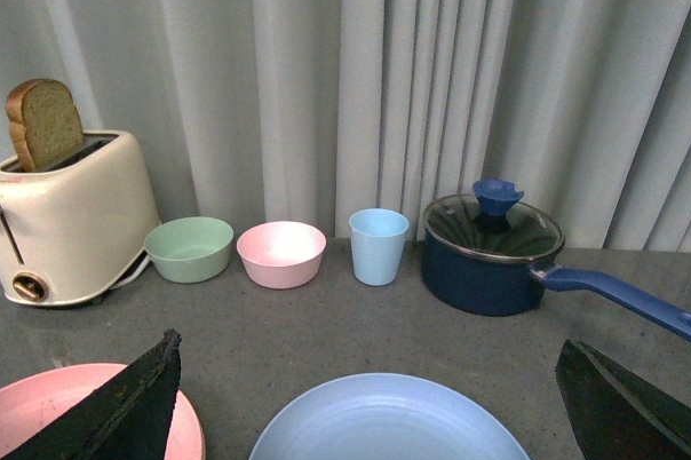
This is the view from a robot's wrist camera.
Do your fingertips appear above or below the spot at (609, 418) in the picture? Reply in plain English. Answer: The fingertips appear above the spot at (609, 418) in the picture.
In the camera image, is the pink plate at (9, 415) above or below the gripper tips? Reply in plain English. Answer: The pink plate at (9, 415) appears below the gripper tips in the camera image.
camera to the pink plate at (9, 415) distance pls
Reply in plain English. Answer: The z-distance from the camera to the pink plate at (9, 415) is 15.3 in.
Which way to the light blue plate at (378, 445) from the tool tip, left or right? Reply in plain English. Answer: The light blue plate at (378, 445) is positioned to the gripper's right.
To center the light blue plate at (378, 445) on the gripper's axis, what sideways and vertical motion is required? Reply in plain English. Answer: The sideways and vertical offset from the gripper's axis to the light blue plate at (378, 445) is 1.3 in right and 10.5 in down.
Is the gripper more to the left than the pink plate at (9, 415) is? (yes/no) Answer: No
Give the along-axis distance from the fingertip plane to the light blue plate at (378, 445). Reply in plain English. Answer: The axial distance from the jaws to the light blue plate at (378, 445) is 6.9 in.
